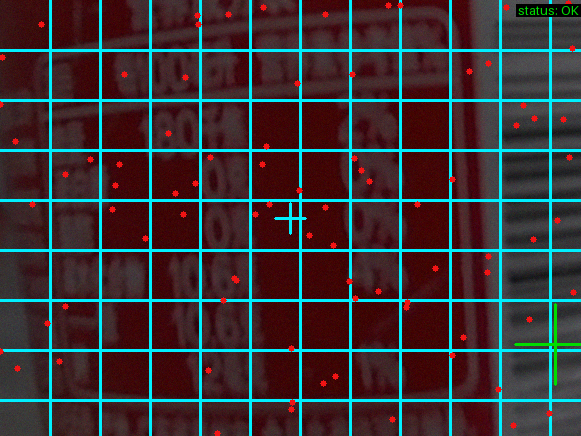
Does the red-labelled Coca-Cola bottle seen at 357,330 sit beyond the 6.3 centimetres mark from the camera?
nope

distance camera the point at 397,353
4.9 centimetres

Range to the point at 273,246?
5.0 centimetres

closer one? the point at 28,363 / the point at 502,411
the point at 502,411

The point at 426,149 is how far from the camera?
4.9 centimetres

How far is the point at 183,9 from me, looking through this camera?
5.0 centimetres

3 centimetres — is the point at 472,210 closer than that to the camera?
nope

